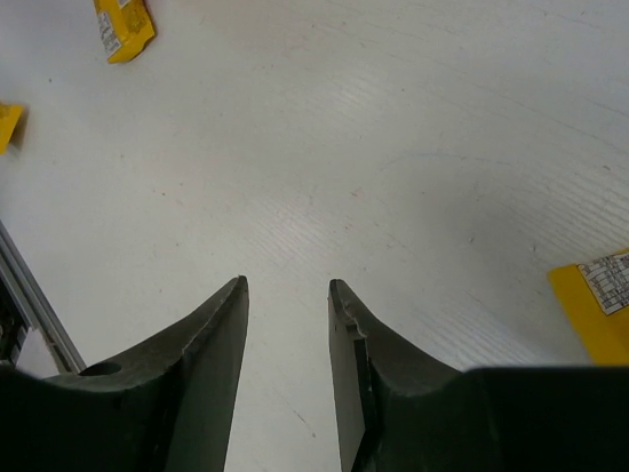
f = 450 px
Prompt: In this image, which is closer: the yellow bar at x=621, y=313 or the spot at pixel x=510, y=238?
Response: Of the two, the yellow bar at x=621, y=313 and the spot at pixel x=510, y=238, the one nearest the camera is the yellow bar at x=621, y=313.

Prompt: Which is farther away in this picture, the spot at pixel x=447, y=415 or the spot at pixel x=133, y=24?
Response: From the camera's viewpoint, the farther of the spot at pixel x=447, y=415 and the spot at pixel x=133, y=24 is the spot at pixel x=133, y=24.

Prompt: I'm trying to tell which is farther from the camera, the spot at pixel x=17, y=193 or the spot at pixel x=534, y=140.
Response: Depth comparison of the spot at pixel x=17, y=193 and the spot at pixel x=534, y=140: the farther is the spot at pixel x=17, y=193.

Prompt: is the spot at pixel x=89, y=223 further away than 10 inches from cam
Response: yes

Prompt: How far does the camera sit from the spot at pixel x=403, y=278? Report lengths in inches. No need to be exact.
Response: Relative to the camera, the spot at pixel x=403, y=278 sits at a depth of 10 inches.

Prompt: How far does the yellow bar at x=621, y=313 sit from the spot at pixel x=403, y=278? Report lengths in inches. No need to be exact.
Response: Measured point to point, the spot at pixel x=403, y=278 and the yellow bar at x=621, y=313 are 4 inches apart.

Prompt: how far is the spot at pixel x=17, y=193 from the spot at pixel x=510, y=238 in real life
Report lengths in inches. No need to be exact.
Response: In the real scene, the spot at pixel x=510, y=238 and the spot at pixel x=17, y=193 are separated by 23 inches, point to point.

